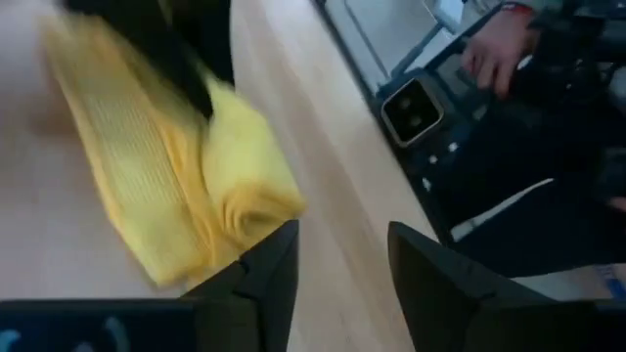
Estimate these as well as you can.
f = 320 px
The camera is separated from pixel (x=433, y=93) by 0.243 meters.
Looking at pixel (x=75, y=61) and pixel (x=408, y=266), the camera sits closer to pixel (x=408, y=266).
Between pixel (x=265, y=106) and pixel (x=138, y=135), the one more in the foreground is pixel (x=138, y=135).
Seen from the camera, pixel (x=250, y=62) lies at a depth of 0.227 meters.
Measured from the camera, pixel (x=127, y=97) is 0.159 meters away.
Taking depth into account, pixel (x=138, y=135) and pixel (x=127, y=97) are 0.023 meters apart.
